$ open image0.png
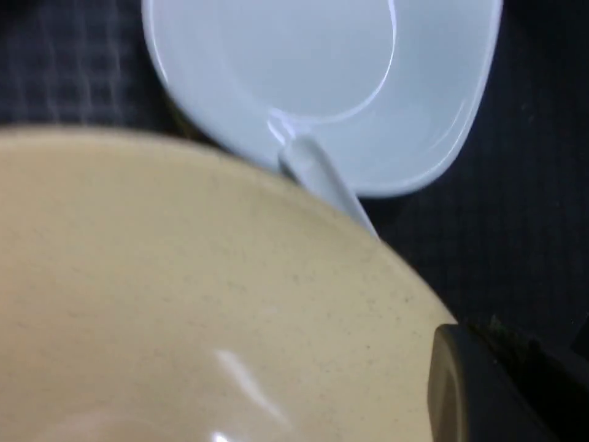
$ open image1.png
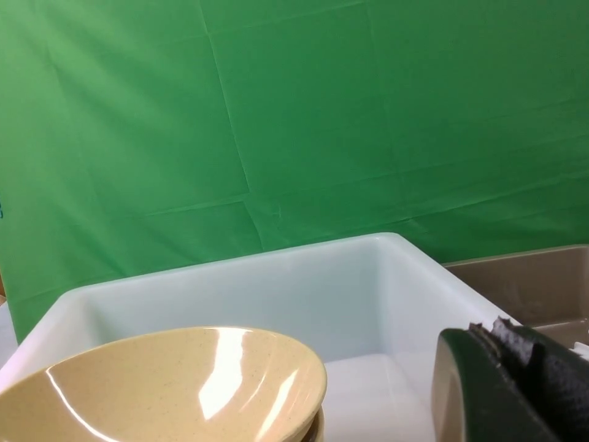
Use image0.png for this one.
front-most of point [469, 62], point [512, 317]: point [469, 62]
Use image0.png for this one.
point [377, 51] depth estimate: 23.8cm
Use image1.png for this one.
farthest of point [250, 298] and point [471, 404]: point [250, 298]
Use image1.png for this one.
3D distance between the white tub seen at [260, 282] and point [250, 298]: 2.3cm
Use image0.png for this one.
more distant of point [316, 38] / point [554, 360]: point [316, 38]
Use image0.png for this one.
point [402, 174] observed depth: 20.9cm
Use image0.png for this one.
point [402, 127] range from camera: 22.3cm
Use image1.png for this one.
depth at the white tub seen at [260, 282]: 67.3cm
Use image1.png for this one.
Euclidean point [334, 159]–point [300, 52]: 13.4cm
